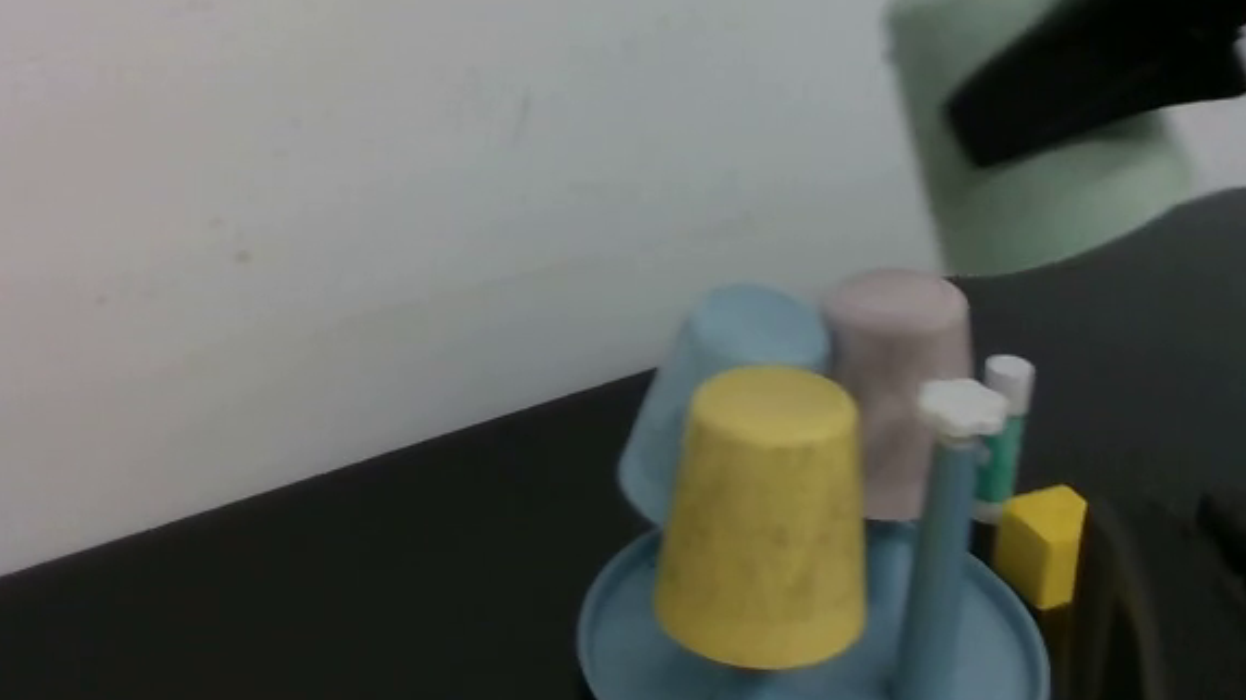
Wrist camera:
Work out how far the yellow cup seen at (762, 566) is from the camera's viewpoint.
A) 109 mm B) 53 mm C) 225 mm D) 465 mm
D) 465 mm
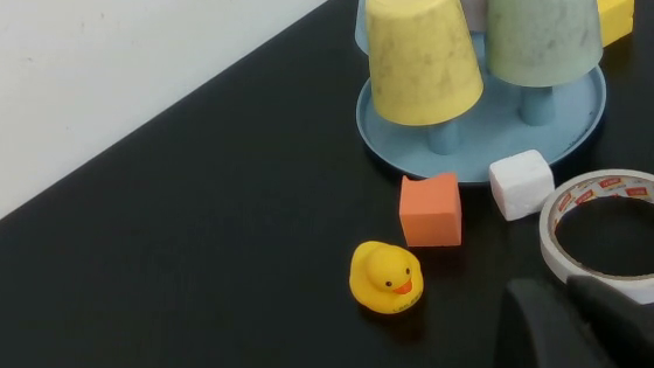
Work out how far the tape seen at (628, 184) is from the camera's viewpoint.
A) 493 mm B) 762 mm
A) 493 mm
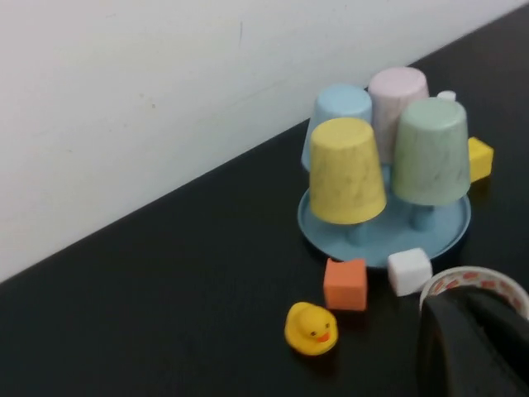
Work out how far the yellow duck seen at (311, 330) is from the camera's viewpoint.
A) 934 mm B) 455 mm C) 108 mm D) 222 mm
B) 455 mm
